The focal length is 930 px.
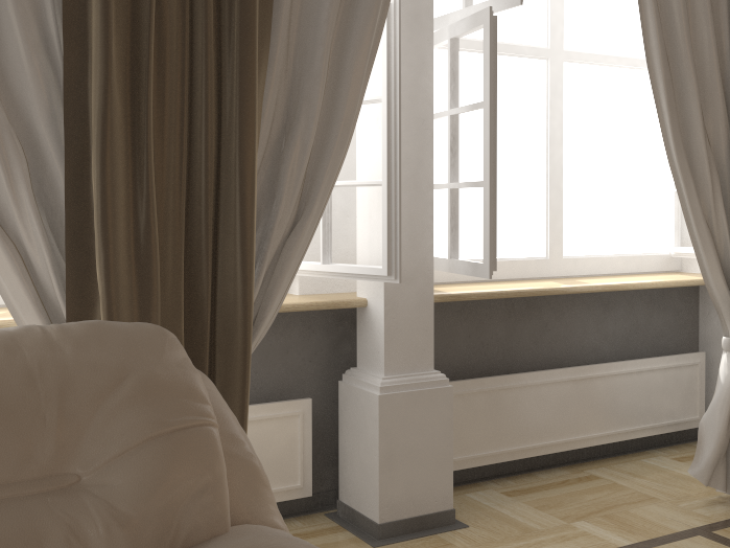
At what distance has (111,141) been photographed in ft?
7.25

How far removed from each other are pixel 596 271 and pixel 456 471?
116cm

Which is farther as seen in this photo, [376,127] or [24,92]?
[376,127]

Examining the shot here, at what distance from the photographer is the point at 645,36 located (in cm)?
319

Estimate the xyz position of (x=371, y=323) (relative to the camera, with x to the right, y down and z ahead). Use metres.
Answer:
(0.02, 0.17, 3.25)

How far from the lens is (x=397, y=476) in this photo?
317 cm

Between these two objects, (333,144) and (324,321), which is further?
(324,321)

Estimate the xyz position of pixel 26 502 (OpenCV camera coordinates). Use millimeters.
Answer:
(-544, 367, 1545)

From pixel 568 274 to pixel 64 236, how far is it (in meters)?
2.44

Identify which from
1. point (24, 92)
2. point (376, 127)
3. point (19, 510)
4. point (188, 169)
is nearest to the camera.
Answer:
point (19, 510)

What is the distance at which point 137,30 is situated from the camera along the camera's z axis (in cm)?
229

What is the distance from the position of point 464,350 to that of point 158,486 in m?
2.30

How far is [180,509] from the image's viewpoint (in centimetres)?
163

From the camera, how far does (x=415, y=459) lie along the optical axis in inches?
126

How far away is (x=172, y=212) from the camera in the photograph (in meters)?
2.39

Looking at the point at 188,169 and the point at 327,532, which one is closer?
the point at 188,169

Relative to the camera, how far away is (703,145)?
3311 mm

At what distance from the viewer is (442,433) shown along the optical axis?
3.24 meters

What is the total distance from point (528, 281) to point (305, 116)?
5.53 feet

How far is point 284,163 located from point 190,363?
0.89m

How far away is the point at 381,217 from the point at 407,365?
522mm

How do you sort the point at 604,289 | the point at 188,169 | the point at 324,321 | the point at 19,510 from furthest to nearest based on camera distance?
the point at 604,289
the point at 324,321
the point at 188,169
the point at 19,510

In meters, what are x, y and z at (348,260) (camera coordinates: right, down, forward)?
(-0.06, -0.05, 3.50)
